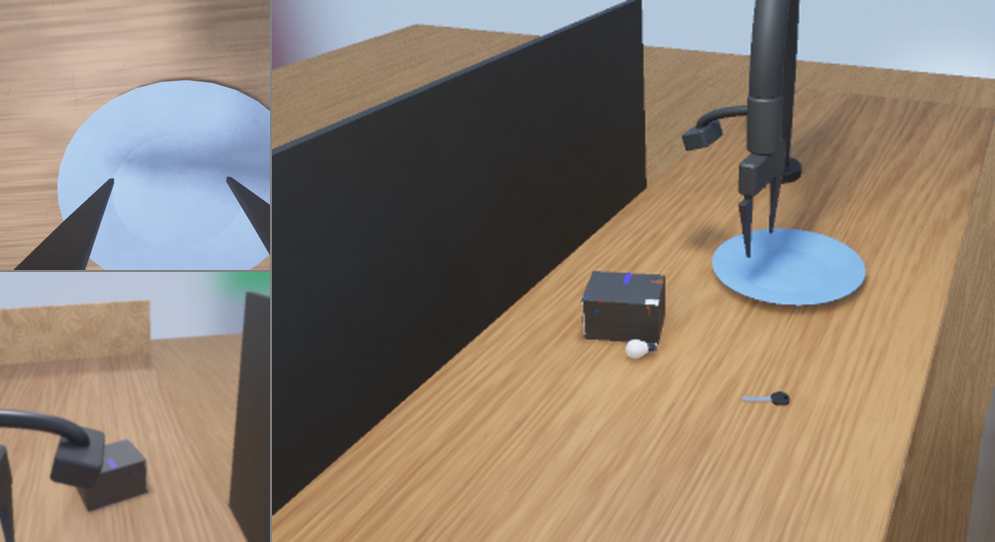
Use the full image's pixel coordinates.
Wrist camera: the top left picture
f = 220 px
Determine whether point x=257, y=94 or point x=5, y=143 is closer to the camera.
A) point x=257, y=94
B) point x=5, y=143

A)

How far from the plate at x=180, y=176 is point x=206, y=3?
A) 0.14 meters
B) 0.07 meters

A)

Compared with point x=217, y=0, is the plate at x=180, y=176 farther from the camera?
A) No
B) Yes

B)

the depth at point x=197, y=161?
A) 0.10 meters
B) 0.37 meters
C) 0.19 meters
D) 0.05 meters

C)

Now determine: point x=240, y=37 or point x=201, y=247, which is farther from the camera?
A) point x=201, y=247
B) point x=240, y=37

A)

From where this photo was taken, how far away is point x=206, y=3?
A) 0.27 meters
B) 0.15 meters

B)

